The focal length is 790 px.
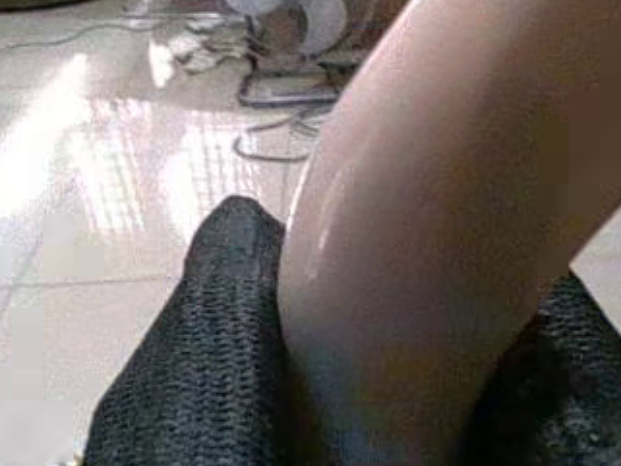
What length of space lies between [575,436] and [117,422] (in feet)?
0.11

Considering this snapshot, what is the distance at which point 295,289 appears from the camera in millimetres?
66

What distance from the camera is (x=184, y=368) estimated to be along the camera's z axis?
0.06m

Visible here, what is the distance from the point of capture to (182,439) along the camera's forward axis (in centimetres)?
5.6

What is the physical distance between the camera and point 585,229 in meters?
0.06

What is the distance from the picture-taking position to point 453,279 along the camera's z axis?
0.06m

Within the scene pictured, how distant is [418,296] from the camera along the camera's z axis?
0.199 ft

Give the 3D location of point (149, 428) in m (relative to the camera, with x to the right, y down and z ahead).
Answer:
(-0.012, 0.014, 0.058)

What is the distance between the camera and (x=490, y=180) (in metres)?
0.06

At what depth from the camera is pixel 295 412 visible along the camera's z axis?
0.228ft

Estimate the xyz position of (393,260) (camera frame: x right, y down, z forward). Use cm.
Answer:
(0.6, 0.2, 6.0)

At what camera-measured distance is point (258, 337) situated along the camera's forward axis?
66 mm

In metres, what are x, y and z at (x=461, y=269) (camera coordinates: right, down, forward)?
(0.011, 0.003, 0.060)

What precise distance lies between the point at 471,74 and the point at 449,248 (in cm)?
1.3

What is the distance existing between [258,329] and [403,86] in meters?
0.02
